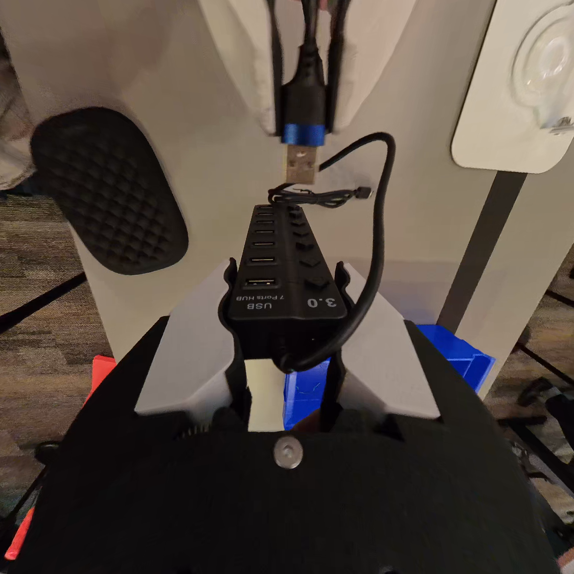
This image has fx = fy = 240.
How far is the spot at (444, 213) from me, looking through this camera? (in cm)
35.3
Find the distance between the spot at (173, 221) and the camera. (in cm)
30.6
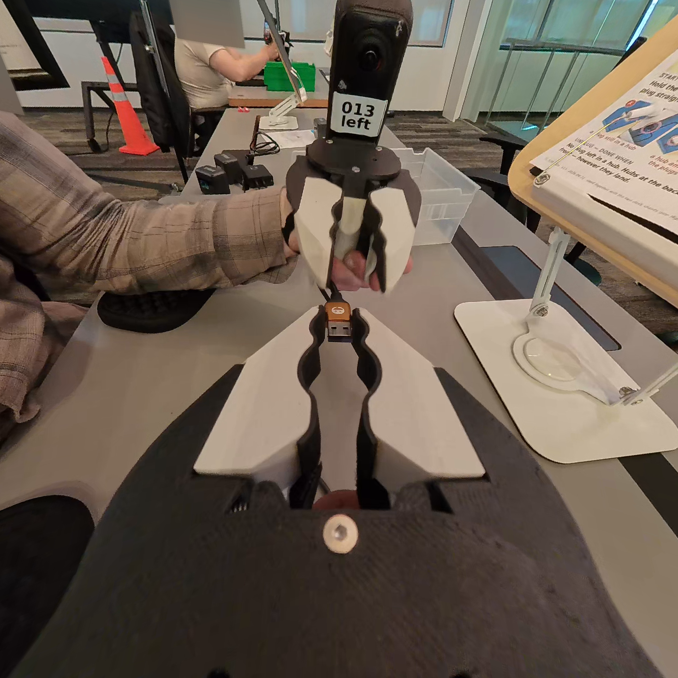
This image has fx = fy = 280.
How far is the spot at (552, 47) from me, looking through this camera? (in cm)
368.7
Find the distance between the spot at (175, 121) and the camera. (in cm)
170.4
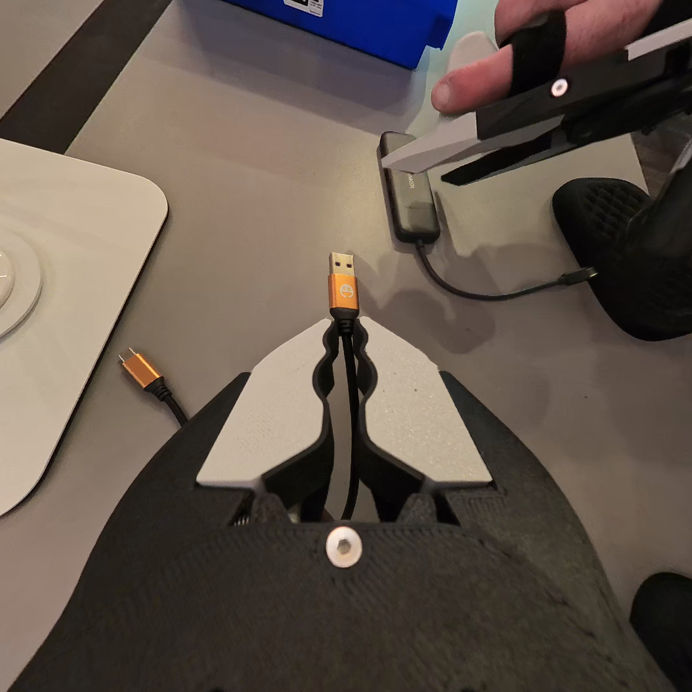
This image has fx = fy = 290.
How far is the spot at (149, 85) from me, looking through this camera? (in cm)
24.9
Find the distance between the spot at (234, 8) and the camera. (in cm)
30.7
